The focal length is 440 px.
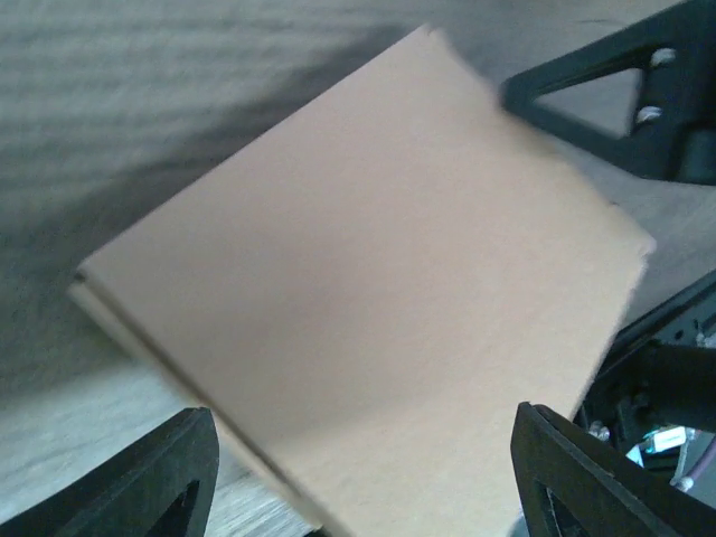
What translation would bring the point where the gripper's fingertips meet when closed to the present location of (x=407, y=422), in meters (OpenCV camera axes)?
(0.016, 0.019, 0.061)

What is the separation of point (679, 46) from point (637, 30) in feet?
0.057

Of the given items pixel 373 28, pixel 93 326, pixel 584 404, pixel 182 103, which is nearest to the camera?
pixel 93 326

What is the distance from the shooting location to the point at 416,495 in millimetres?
152

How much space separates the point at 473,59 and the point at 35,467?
1.006 ft

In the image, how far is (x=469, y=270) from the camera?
0.588ft

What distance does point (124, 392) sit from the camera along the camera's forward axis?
0.169 metres

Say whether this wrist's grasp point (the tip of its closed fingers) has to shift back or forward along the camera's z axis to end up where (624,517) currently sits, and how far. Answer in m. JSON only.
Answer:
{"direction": "back", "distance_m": 0.039}

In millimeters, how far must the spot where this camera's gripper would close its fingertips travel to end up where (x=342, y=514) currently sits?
65

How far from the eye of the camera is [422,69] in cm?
20.7

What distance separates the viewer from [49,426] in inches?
6.15

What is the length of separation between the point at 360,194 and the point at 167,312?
0.274 feet

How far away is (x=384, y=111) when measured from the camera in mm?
191

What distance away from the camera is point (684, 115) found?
0.168m

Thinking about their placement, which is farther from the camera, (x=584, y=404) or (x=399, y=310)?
(x=584, y=404)

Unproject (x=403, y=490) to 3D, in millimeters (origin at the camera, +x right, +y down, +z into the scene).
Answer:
(14, 75, 151)

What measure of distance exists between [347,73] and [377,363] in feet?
0.512

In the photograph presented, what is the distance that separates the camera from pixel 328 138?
17.7 centimetres

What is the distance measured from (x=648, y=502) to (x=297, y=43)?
22.6 centimetres

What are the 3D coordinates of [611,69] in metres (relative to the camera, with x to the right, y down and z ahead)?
(0.113, -0.092, 0.196)

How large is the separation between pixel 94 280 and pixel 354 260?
87mm

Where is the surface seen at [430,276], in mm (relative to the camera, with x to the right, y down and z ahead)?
(27, 2, 174)

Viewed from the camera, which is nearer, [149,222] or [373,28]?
[149,222]

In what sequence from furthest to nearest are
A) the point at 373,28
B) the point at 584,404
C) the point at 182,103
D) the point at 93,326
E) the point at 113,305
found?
the point at 584,404
the point at 373,28
the point at 182,103
the point at 93,326
the point at 113,305

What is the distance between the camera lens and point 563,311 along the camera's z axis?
0.606 ft

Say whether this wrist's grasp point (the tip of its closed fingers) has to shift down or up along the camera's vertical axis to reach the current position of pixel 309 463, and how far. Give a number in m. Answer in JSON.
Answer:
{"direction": "down", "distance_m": 0.028}
